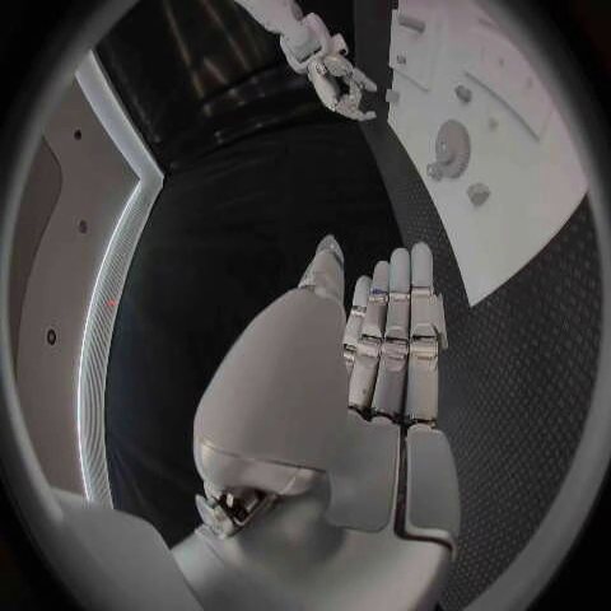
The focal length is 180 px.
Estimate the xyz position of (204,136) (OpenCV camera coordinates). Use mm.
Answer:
(-1060, -1381, 1263)

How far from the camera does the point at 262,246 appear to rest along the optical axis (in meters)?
0.803

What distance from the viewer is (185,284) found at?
813mm

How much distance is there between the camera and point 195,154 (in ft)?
4.478

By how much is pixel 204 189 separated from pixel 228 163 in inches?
10.87

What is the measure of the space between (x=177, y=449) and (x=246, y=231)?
911mm

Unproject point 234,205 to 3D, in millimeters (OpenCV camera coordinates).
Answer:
(-458, -502, 964)

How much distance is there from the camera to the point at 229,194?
1.022 metres

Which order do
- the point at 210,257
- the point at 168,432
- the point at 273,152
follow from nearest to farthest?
the point at 168,432 < the point at 210,257 < the point at 273,152

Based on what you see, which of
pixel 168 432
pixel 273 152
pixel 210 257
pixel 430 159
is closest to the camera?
pixel 430 159

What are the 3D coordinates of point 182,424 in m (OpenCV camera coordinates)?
(-0.532, 0.402, 0.558)

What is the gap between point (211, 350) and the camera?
65.9 centimetres

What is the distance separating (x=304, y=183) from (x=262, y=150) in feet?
1.977

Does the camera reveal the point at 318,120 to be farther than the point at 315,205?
Yes

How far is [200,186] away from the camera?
116.7cm

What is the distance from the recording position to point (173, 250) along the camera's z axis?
3.092 ft

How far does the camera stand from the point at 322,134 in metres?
1.130

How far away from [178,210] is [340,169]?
126.8cm

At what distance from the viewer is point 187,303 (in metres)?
0.766

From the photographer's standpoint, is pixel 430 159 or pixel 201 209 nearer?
pixel 430 159

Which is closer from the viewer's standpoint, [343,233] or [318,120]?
[343,233]

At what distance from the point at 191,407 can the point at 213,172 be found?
1453 millimetres

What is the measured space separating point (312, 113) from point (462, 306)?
1.717m
